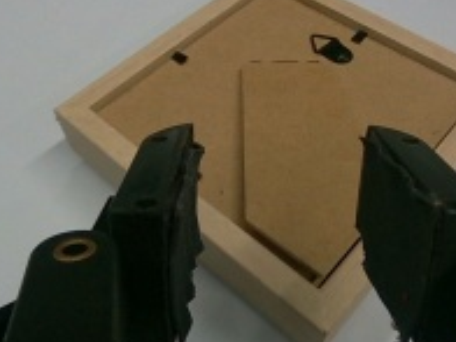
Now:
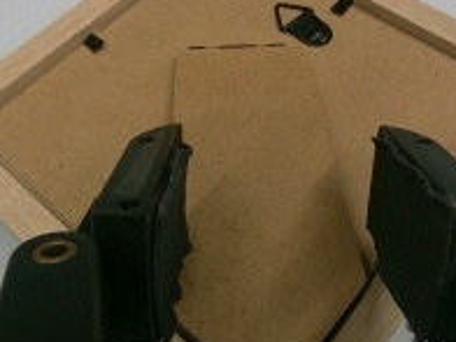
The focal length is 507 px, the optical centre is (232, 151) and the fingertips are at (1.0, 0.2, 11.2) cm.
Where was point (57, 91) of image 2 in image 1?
[155, 89]
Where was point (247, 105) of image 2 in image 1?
[295, 100]
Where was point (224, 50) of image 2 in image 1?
[276, 63]
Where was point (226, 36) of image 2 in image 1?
[276, 55]
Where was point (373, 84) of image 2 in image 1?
[382, 90]
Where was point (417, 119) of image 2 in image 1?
[414, 113]
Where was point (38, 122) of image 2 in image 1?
[144, 109]
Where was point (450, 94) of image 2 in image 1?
[437, 97]
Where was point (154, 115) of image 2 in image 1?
[228, 106]
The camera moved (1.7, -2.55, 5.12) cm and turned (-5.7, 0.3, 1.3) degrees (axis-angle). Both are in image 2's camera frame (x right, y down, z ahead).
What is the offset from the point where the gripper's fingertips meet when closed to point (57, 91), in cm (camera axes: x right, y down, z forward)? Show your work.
Same point in image 1: (155, 89)
Lens distortion: small
With the camera's turn undone = (155, 89) rotated by (5.7, -0.3, -1.3) degrees = (149, 39)
Parallax in x = 149 - 57 = 92 px
Pixels from centre = 149 - 232 = -83 px
Depth = (focal length · move right - pixels from centre · move ahead) / parallax = (507 · 1.7 - (-83) · 5.12) / 92 = (861.9 - (-424.96)) / 92 = 1286.86 / 92 = 14.0 cm
Right of the camera = (x - centre x) · depth / focal length = (57 - 232) · 14.0 / 507 = -4.8 cm
Down from the camera = (y - centre y) · depth / focal length = (91 - 151) · 14.0 / 507 = -1.7 cm
Offset = (right, down, depth) - fingertips = (-4.8, -1.7, 14.0) - (1.0, 0.2, 11.2) = (-5.8, -1.9, 2.8) cm
Would closing now pinch that exact spot? no
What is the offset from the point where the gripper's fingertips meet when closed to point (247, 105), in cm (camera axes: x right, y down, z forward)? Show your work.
Same point in image 1: (295, 100)
Lens distortion: small
With the camera's turn undone = (295, 100) rotated by (5.7, -0.3, -1.3) degrees = (291, 47)
Parallax in y = 47 - 105 = -58 px
Pixels from centre = 47 - 151 = -104 px
Depth = (focal length · move down - pixels from centre · move ahead) / parallax = (507 · (-2.55) - (-104) · 5.12) / (-58) = (-1292.85 - (-532.48)) / (-58) = -760.37 / (-58) = 13.1 cm
Right of the camera = (x - centre x) · depth / focal length = (247 - 232) · 13.1 / 507 = 0.4 cm
Down from the camera = (y - centre y) · depth / focal length = (105 - 151) · 13.1 / 507 = -1.2 cm
Offset = (right, down, depth) - fingertips = (0.4, -1.2, 13.1) - (1.0, 0.2, 11.2) = (-0.6, -1.4, 1.9) cm
Would closing now pinch that exact spot? no
